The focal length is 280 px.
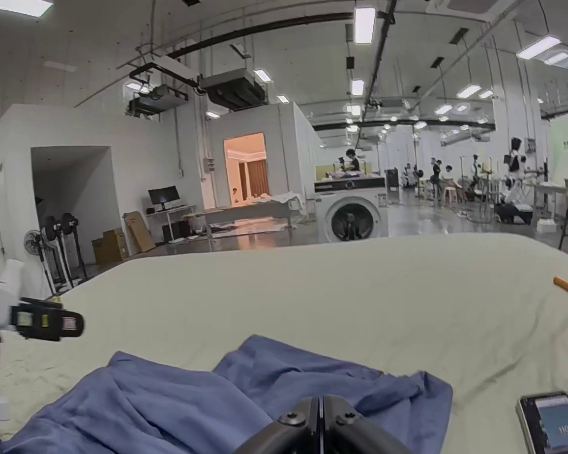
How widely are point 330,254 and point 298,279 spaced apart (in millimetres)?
260

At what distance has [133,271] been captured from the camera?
3.852 ft

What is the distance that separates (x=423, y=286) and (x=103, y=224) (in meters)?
6.466

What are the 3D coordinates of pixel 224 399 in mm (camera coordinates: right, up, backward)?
(-87, -222, -318)

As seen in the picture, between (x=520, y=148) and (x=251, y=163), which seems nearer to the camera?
(x=520, y=148)

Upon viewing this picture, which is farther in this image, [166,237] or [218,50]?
[218,50]

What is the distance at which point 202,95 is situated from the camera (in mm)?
6922

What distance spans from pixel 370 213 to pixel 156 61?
14.927ft

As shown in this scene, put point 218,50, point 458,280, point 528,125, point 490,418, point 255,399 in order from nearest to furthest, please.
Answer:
point 490,418, point 255,399, point 458,280, point 528,125, point 218,50

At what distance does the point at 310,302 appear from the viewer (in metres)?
0.598

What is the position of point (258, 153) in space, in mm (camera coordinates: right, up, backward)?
(-722, 2052, -7686)

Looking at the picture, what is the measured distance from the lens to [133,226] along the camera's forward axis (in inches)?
215.21

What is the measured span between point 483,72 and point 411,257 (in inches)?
342.27

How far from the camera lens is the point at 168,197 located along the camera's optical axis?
6289 millimetres

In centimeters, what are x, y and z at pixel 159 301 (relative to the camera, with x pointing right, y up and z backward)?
(-36.3, -19.8, -73.8)

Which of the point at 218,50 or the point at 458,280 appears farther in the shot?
the point at 218,50

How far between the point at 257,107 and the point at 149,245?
4394 mm

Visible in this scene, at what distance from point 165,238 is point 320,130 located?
5403 millimetres

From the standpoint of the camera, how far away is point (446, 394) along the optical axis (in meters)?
0.239

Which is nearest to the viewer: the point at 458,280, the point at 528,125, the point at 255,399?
the point at 255,399

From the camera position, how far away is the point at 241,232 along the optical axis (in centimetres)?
640.0

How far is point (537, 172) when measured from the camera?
347.2 centimetres

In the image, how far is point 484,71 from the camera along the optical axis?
5916mm
